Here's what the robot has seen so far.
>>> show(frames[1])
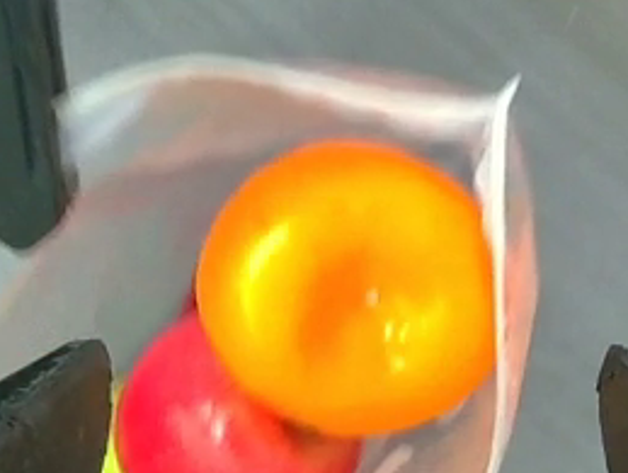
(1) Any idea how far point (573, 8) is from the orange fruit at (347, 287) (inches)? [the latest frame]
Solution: 11.3 inches
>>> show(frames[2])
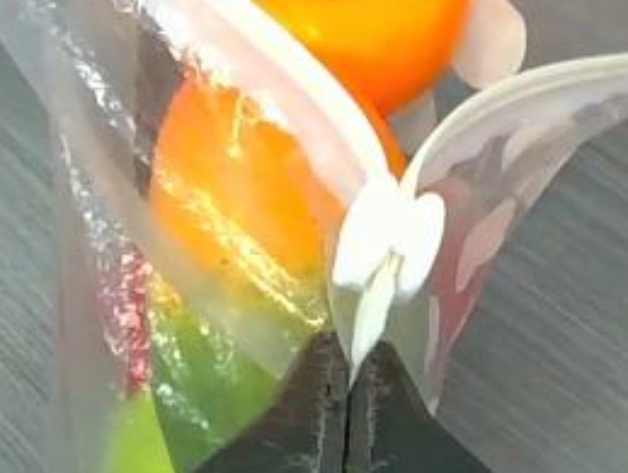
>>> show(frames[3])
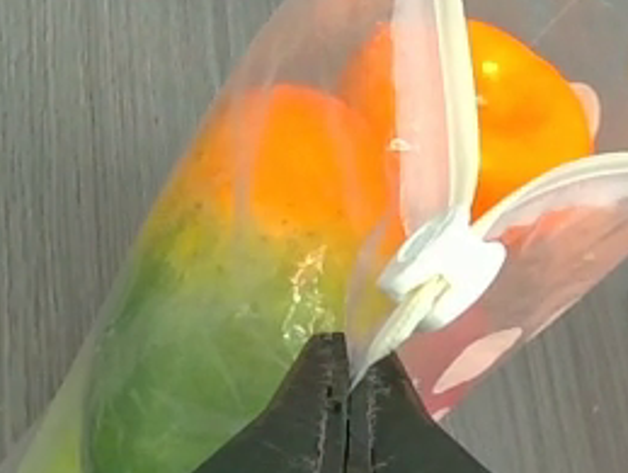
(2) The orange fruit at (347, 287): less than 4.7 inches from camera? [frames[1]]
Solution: no
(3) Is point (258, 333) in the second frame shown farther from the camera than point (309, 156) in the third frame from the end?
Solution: no
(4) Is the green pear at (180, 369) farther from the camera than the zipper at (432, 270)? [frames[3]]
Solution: yes
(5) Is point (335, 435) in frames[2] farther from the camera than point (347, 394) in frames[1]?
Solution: no
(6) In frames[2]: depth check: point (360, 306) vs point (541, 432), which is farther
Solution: point (541, 432)
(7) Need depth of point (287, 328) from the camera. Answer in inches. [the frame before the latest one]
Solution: 6.1 inches
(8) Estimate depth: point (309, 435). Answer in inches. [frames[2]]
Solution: 4.1 inches
